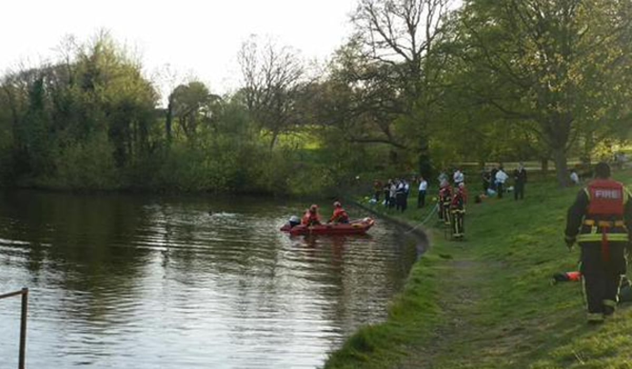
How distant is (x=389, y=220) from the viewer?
130ft

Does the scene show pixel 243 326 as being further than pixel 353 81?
No

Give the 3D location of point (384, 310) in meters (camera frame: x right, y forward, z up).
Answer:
(1.46, 15.84, -2.69)

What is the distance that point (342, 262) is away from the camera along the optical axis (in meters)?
23.8

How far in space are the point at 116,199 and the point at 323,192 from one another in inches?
645

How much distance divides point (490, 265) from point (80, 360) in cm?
1087

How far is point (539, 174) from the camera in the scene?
48812 millimetres

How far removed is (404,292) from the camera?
1509 centimetres

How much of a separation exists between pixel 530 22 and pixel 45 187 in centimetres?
4876

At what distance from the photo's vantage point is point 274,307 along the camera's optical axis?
16.6 meters

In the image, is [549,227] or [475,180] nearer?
[549,227]

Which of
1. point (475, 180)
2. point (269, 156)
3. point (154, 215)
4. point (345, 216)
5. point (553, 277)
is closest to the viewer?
point (553, 277)

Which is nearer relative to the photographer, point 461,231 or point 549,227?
point 549,227

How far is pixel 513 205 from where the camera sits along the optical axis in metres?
32.0

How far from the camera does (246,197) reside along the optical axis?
63281 millimetres

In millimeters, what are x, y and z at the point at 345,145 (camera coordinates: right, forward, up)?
(2267, 57344, 3043)

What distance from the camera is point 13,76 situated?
74.1 meters

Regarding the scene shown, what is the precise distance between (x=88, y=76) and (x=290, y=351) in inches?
2403

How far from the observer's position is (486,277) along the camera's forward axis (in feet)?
56.5

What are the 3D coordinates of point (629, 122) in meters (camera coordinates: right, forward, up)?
(14.33, 33.78, 2.85)

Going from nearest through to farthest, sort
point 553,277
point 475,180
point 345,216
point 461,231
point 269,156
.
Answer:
1. point 553,277
2. point 461,231
3. point 345,216
4. point 475,180
5. point 269,156

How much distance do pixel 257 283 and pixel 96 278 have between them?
14.8ft

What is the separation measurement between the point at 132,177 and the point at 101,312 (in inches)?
2126
